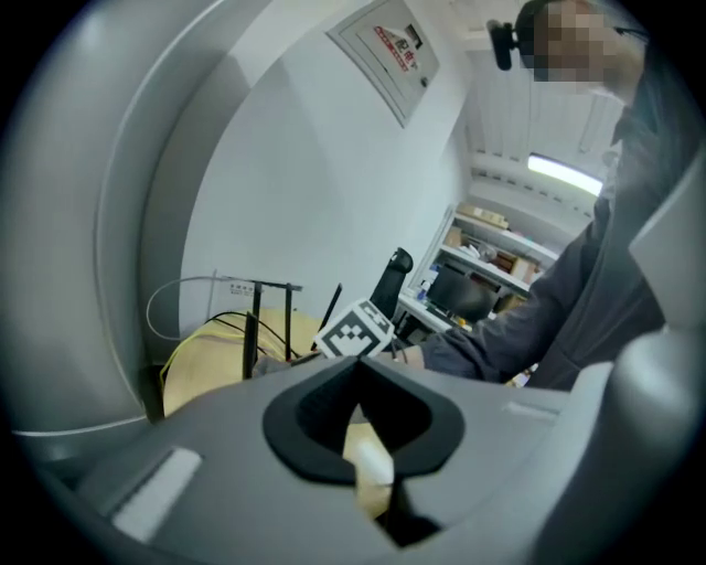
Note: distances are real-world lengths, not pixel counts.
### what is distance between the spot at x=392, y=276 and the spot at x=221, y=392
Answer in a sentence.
From the spot at x=392, y=276 to the spot at x=221, y=392 it is 128.8 centimetres.

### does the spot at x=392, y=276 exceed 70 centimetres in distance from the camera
yep

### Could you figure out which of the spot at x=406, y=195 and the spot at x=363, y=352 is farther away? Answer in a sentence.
In this photo, of the spot at x=406, y=195 and the spot at x=363, y=352, the more distant one is the spot at x=406, y=195.

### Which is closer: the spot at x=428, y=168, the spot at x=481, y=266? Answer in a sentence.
Out of the spot at x=428, y=168 and the spot at x=481, y=266, closest to the camera is the spot at x=428, y=168.

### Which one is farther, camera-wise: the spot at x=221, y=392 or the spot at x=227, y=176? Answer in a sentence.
Of the spot at x=221, y=392 and the spot at x=227, y=176, the one with the larger depth is the spot at x=227, y=176.

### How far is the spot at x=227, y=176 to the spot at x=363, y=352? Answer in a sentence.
The spot at x=363, y=352 lies at a distance from the spot at x=227, y=176 of about 47.4 centimetres.

